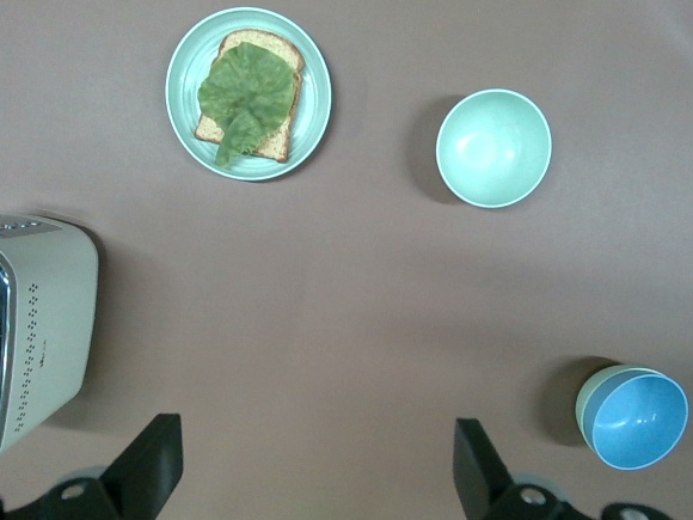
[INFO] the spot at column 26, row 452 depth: 26 inches
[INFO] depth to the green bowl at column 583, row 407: 23 inches
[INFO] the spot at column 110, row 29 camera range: 22 inches
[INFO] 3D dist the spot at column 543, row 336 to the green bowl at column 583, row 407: 4 inches
